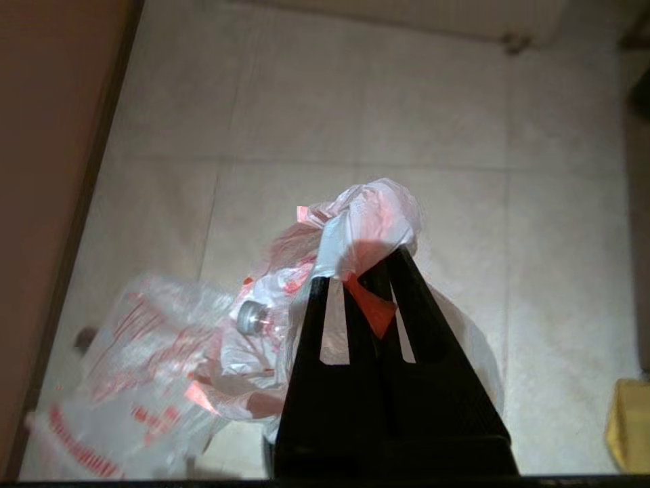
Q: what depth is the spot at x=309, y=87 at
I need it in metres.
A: About 0.986 m.
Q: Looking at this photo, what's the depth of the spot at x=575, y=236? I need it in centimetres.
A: About 80.8 cm.
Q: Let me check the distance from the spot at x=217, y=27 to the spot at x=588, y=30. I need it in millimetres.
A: Around 853 mm, point to point.
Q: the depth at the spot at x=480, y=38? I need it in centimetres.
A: 94.7 cm.
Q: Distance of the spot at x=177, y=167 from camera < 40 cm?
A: no
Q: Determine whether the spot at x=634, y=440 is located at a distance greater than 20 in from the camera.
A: yes
